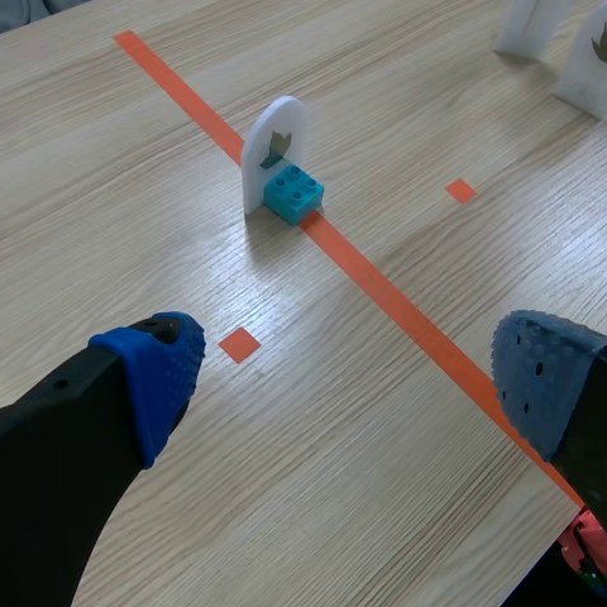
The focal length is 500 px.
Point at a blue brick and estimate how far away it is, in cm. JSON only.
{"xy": [295, 195], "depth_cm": 35.4}
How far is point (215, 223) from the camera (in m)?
0.36
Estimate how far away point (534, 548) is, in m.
0.27
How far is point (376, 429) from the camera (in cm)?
30.1
